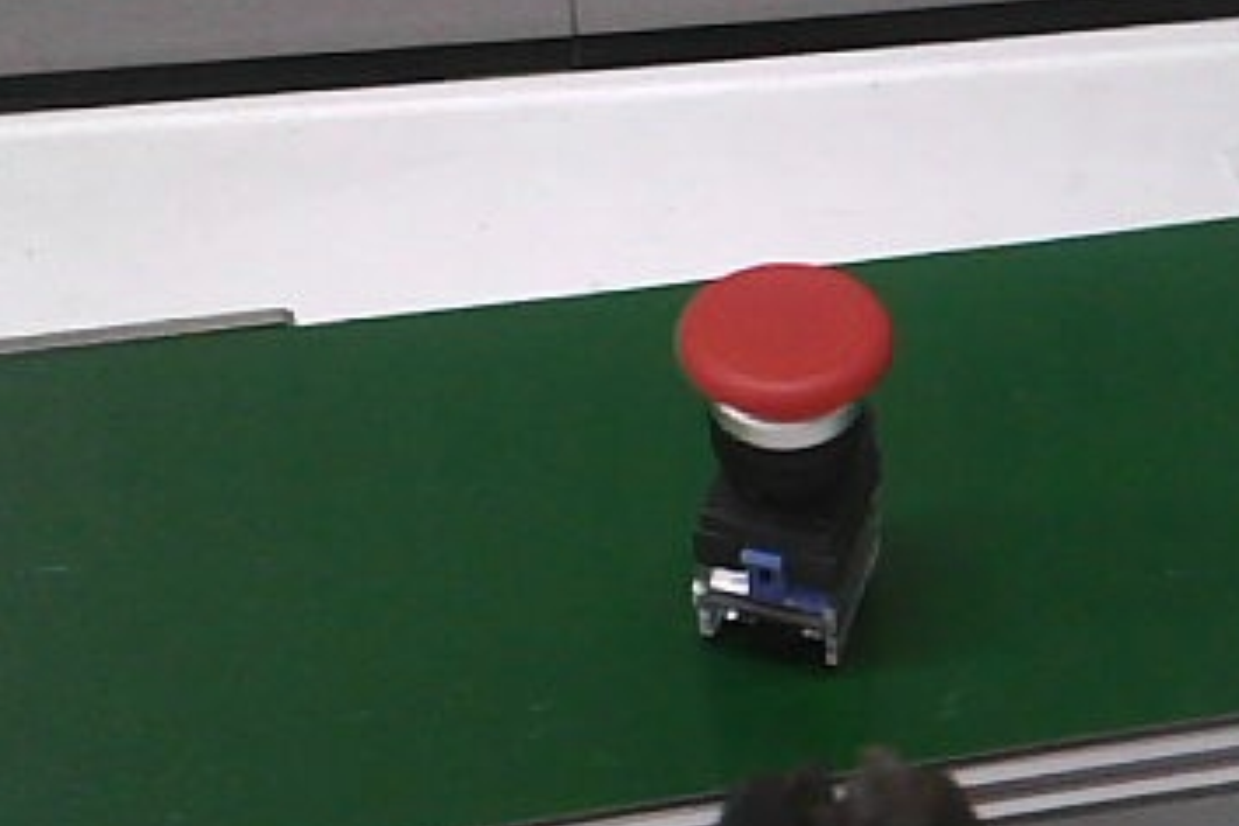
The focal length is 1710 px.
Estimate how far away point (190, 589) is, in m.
0.357
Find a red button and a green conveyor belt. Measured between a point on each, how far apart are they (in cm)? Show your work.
Red button: at (785, 341), depth ≈ 29.6 cm
Green conveyor belt: at (320, 589), depth ≈ 35.7 cm
Offset across the image ≈ 10.9 cm
Depth offset = 35.7 - 29.6 = 6.1 cm
Distance = √(offset across the image² + depth offset²) = √(10.9² + 6.1²) = 12.5 cm
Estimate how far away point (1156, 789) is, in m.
0.346
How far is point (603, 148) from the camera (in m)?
0.578
